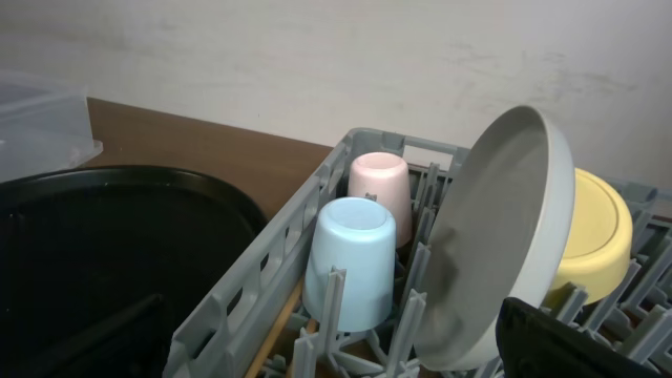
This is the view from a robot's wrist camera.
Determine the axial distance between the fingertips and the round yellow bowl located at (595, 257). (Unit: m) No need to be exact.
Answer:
Only counting the approach direction, the round yellow bowl located at (595, 257) is forward of the fingertip plane by 0.12 meters.
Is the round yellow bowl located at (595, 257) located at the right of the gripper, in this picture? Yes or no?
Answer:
yes
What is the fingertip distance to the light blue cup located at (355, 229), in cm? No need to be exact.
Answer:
The gap from the gripper tips to the light blue cup located at (355, 229) is around 14 centimeters.
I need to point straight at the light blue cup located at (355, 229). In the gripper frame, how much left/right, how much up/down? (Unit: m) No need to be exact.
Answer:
To center the light blue cup located at (355, 229) on the tool axis, the gripper moves 0.01 meters to the right and 0.05 meters down.
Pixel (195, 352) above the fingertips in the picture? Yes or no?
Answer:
No.
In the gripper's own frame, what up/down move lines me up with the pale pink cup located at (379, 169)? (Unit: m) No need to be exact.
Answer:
The up/down move of the end effector in its own frame that lines it up with the pale pink cup located at (379, 169) is 0.05 meters down.
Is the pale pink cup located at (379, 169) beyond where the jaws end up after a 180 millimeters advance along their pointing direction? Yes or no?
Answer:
yes
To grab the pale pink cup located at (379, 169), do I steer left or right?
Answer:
Compared with the jaws, the pale pink cup located at (379, 169) is off to the right.
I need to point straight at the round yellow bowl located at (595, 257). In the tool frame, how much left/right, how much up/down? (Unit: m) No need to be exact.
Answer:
In the gripper's own frame, pointing the fingers straight at the round yellow bowl located at (595, 257) calls for a shift of 0.18 meters to the right and 0.07 meters down.
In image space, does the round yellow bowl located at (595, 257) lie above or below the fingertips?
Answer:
The round yellow bowl located at (595, 257) appears above the fingertips in the image.
